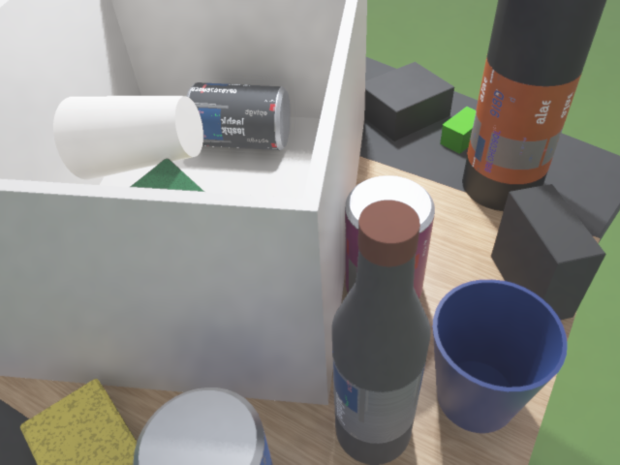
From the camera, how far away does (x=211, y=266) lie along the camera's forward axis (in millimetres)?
333

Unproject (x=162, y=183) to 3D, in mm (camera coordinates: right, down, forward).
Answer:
(-120, -40, 457)

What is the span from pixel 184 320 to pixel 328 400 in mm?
144

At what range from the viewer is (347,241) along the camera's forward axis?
46.6cm

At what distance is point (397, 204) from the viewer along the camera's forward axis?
0.270 metres

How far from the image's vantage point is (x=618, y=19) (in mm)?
2344

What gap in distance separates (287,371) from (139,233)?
16.1cm

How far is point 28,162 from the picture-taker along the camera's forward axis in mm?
518

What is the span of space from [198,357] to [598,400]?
1060 millimetres

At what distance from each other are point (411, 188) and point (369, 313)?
188mm

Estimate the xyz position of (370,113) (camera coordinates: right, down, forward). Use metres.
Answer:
(0.078, -0.152, 0.700)

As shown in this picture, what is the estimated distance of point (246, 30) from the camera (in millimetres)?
642

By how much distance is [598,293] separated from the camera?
1.349 meters

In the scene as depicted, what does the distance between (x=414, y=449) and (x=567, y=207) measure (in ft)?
0.785

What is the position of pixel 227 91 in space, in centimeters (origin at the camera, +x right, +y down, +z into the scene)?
(-9.4, -16.0, 63.2)

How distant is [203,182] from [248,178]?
51 mm

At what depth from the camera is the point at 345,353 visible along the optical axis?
1.038 feet

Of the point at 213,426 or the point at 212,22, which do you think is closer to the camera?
the point at 213,426

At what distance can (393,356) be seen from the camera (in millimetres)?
305
